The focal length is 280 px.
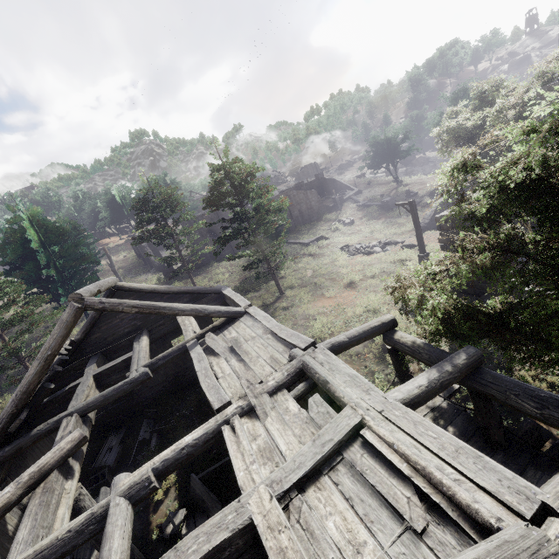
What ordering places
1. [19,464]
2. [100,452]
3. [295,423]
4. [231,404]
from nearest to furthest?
1. [295,423]
2. [231,404]
3. [19,464]
4. [100,452]

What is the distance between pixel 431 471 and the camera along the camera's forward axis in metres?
3.62

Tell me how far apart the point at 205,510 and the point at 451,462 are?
8609 mm

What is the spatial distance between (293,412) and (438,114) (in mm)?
49403

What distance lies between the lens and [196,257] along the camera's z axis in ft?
88.9

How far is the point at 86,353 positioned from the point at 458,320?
14670mm

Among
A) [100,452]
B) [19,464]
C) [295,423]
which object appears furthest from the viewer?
[100,452]

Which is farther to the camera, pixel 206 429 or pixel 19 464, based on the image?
pixel 19 464

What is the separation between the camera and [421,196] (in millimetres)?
39969

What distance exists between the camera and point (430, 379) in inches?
202

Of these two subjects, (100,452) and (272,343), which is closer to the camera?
(272,343)

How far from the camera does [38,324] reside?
643 inches

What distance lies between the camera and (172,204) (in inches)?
1043

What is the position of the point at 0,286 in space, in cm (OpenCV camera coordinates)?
(-1563, 37, 1566)

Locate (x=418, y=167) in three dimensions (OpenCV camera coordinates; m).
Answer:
(37.20, -29.97, 74.62)

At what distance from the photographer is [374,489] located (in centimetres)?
387

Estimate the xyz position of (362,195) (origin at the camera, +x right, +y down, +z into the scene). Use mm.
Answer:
(14406, -14711, 48781)

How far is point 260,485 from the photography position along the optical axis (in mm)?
4348

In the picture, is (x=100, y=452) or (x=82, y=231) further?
(x=82, y=231)

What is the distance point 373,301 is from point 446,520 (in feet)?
42.3

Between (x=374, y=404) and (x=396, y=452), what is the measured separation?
87 cm

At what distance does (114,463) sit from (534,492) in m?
13.8

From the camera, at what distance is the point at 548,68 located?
702 inches
